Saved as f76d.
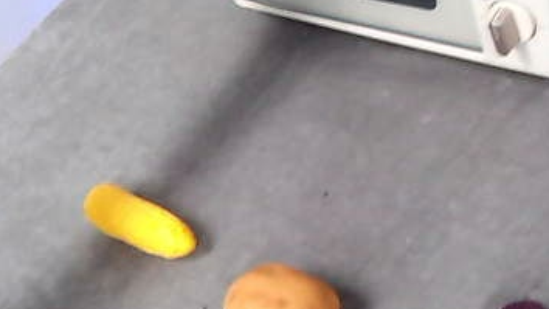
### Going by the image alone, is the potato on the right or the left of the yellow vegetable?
Right.

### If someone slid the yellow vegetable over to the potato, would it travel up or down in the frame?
Down.

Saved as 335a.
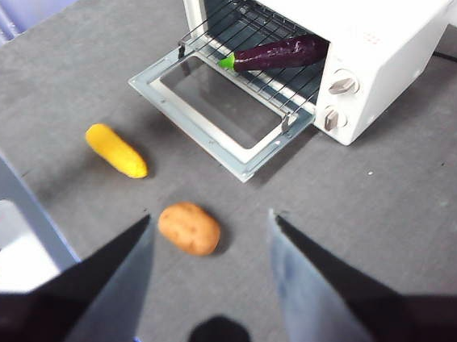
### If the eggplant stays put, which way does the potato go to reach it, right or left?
Right.

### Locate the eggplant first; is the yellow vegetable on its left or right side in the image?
Left.

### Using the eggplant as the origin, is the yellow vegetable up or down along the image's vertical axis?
Down.

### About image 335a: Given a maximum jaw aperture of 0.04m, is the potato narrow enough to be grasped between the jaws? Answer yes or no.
No.

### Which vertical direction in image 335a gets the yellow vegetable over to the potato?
Down.

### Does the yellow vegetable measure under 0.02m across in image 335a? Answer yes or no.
No.

